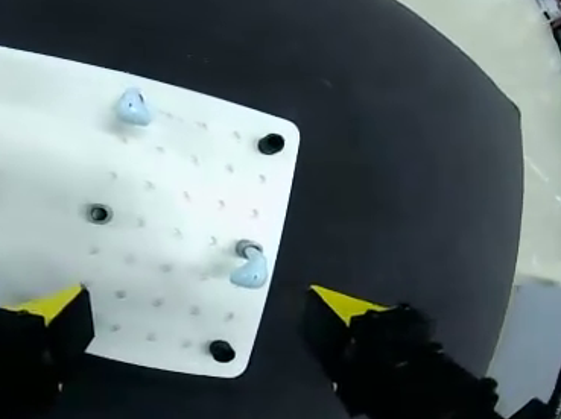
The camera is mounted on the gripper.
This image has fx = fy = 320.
From the viewpoint of this photo, the smooth matt white board near (14,192) is five inches away.
From the viewpoint of this photo, the spot at pixel (452,61) is twelve inches away.
From the viewpoint of this photo, the spot at pixel (57,316) is three inches away.
From the viewpoint of this photo, the spot at pixel (266,25) is eight inches away.
From the viewpoint of this photo, the spot at pixel (356,122) is nine inches away.
From the viewpoint of this photo, the spot at pixel (212,242) is seven inches away.
